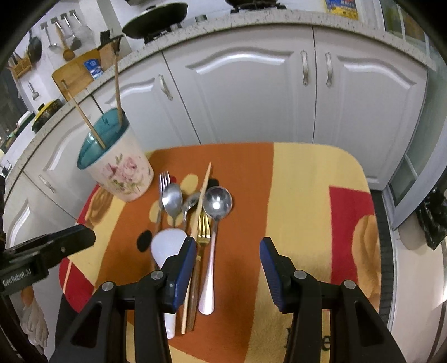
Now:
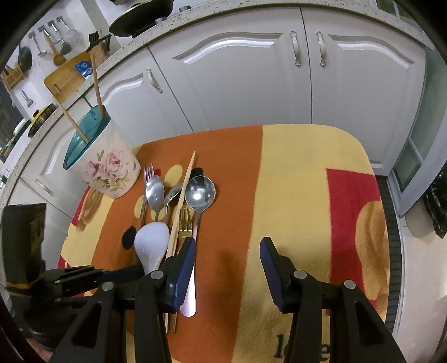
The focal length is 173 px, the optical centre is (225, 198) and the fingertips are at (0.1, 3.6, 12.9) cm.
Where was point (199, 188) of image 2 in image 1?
[218, 198]
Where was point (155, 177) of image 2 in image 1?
[172, 184]
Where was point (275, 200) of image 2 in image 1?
[284, 212]
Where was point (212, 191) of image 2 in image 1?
[230, 202]
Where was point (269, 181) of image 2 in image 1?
[280, 195]
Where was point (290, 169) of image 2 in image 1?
[297, 185]
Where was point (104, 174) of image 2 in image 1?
[121, 178]
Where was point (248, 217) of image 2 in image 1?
[261, 227]
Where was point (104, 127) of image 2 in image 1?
[123, 131]
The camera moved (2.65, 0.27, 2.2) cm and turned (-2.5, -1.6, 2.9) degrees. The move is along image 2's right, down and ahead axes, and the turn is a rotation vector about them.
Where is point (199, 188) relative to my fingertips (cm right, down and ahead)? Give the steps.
Match in image 1: (218, 198)
Lens distortion: small
Corrected for the turn = (218, 198) rotated by (2.5, 1.6, -2.9) degrees = (223, 191)
Disparity in x = 223 − 199 = 24 px
Pixels from centre = 223 − 225 = -2 px
Depth = (focal length × move right − pixels from centre × move ahead) ÷ disparity = (173 × 2.65 − (-2) × 2.2) ÷ 24 = (458.45 − (-4.4)) ÷ 24 = 462.85 ÷ 24 = 19.3 cm
Right of the camera = (x − centre x) × depth ÷ focal length = (199 − 225) × 19.3 ÷ 173 = -2.9 cm
Down from the camera = (y − centre y) × depth ÷ focal length = (188 − 198) × 19.3 ÷ 173 = -1.1 cm
From the fingertips = (right, down, depth) − fingertips = (-2.9, -1.1, 19.3) − (0.1, 3.6, 12.9) = (-3.0, -4.7, 6.4) cm
Between the fingers? no
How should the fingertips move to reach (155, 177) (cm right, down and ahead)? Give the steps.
Match in image 1: (172, 184)
Lens distortion: too large to triangulate
Depth by eye ≈ 22.8 cm
Right of the camera ≈ -9.9 cm
Down from the camera ≈ -3.0 cm
From the fingertips = (right, down, depth) − fingertips = (-9.9, -3.0, 22.8) − (0.1, 3.6, 12.9) = (-10.0, -6.6, 9.9) cm
Between the fingers? no
